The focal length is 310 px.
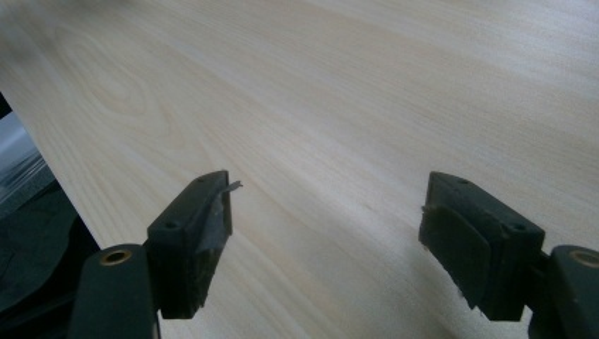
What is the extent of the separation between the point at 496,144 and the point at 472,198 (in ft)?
0.242

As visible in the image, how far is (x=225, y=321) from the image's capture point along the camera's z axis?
0.124m

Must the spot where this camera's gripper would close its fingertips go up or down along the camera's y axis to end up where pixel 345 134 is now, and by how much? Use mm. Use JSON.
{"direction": "up", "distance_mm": 24}

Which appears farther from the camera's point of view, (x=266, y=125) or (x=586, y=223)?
(x=266, y=125)

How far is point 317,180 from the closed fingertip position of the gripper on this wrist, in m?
0.032

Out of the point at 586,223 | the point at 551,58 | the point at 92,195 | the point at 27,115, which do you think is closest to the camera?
the point at 586,223

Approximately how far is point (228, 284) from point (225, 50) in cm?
14.9

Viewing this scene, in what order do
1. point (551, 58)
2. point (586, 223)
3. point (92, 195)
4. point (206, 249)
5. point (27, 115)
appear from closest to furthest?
1. point (206, 249)
2. point (586, 223)
3. point (551, 58)
4. point (92, 195)
5. point (27, 115)

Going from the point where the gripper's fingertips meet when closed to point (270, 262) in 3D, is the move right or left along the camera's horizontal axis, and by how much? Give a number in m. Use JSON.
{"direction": "left", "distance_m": 0.021}

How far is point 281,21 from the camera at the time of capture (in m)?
0.204

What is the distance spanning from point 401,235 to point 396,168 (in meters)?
0.030

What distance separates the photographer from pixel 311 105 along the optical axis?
0.166 metres

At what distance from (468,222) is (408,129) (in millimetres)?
79

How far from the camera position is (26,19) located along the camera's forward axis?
293 mm

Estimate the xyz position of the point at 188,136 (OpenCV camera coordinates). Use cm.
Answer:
(-6.3, -1.9, 17.5)

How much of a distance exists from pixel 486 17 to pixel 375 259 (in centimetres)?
14.6

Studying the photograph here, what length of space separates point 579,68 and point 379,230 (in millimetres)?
121

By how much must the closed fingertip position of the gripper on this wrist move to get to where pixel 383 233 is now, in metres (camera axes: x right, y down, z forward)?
(0.026, 0.020, 0.014)

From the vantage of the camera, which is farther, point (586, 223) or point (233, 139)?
point (233, 139)

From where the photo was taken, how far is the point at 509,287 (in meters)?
0.067

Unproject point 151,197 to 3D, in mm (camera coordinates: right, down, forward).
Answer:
(-77, 15, 161)

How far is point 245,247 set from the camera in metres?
0.137

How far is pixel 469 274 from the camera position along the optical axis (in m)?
0.075

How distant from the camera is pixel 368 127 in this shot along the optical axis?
0.151 meters

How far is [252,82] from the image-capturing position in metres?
0.184

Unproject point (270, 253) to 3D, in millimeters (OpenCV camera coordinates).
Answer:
(-12, 37, 133)

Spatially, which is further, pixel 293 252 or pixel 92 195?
pixel 92 195
